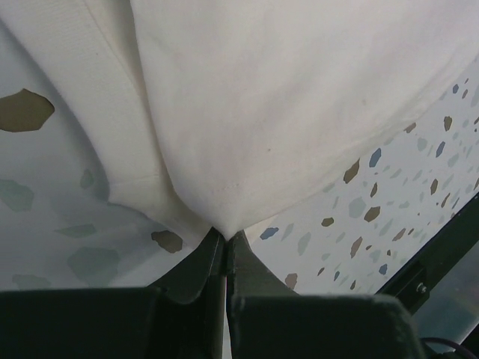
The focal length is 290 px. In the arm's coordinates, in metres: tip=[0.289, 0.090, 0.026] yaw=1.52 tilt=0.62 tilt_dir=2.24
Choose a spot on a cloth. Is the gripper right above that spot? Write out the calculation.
Cloth: at (270, 93)
Where the gripper would land: (212, 212)
Offset right in the picture ≈ 0.033 m
Offset up in the picture ≈ 0.063 m
Picture right, in the arm's axes = (cos(yaw), sin(yaw)) = (cos(1.52), sin(1.52)) = (0.051, 0.999)
Picture up, in the arm's axes = (-sin(yaw), cos(yaw)) = (-0.999, 0.051)
Move = offset right * picture right + offset up * picture up = 0.033 * (0.051, 0.999) + 0.063 * (-0.999, 0.051) = (-0.061, 0.036) m
New position = tip + move = (0.289, 0.090) + (-0.061, 0.036) = (0.228, 0.126) m
Distance to move = sqrt((-0.061)^2 + 0.036^2) = 0.071 m
Lined up (within 0.02 m)? 0.071 >= 0.02, so no
